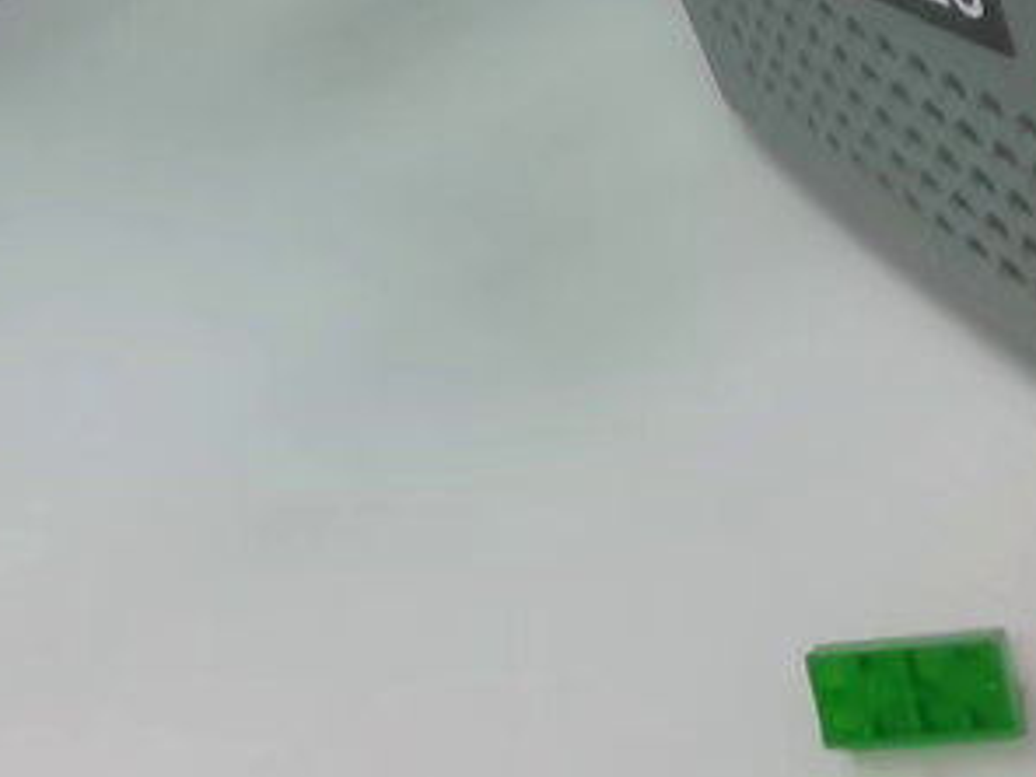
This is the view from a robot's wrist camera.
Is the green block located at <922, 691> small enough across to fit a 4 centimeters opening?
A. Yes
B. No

A

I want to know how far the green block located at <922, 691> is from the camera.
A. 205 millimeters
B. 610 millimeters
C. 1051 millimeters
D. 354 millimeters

D

